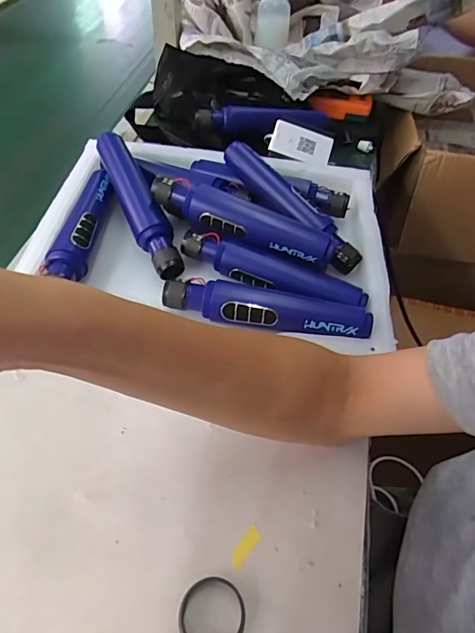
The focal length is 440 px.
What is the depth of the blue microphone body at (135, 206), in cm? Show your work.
Edges: (104, 133), (176, 279)
Actual span ~ 17.1 cm
Span in pixels = sqrt((176 - 104)**2 + (279 - 133)**2) = 163 px
Distance from the camera = focal length * actual span / span in pixels = 440 * 17.1 / 163 = 46.2 cm
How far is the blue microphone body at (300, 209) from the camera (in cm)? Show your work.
Edges: (226, 148), (357, 264)
Actual span ~ 19.0 cm
Span in pixels = sqrt((357 - 226)**2 + (264 - 148)**2) = 175 px
Distance from the camera = focal length * actual span / span in pixels = 440 * 19.0 / 175 = 47.8 cm
